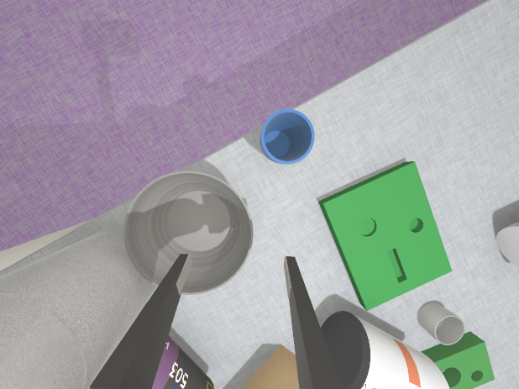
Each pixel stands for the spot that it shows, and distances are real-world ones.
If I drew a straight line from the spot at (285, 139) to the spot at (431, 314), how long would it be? 274 millimetres
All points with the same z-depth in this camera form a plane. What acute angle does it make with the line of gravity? 80 degrees
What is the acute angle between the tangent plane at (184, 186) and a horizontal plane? 59 degrees
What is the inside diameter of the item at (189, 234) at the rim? 110 millimetres
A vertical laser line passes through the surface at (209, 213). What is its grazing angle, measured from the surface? 90 degrees
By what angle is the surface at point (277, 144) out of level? 0 degrees
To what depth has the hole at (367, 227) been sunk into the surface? 3 millimetres
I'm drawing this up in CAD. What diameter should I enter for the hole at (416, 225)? 17 millimetres
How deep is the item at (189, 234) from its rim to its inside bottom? 45 millimetres
